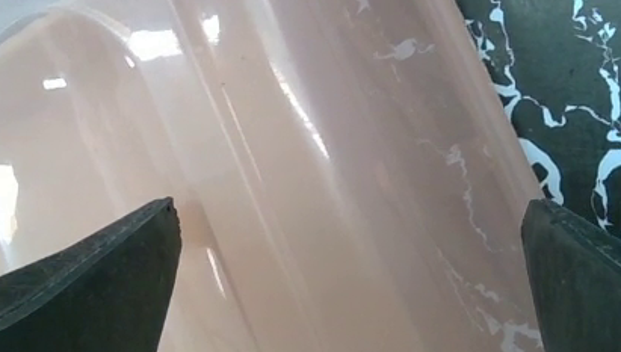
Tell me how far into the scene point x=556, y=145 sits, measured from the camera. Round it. 32 centimetres
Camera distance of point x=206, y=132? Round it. 15 centimetres
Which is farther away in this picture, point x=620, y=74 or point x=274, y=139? point x=620, y=74
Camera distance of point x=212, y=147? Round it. 15 centimetres
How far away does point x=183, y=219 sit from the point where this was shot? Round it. 16 centimetres
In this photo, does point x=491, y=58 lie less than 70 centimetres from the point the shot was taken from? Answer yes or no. yes
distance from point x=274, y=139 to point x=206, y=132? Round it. 2 centimetres
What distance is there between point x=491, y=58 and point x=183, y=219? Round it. 22 centimetres
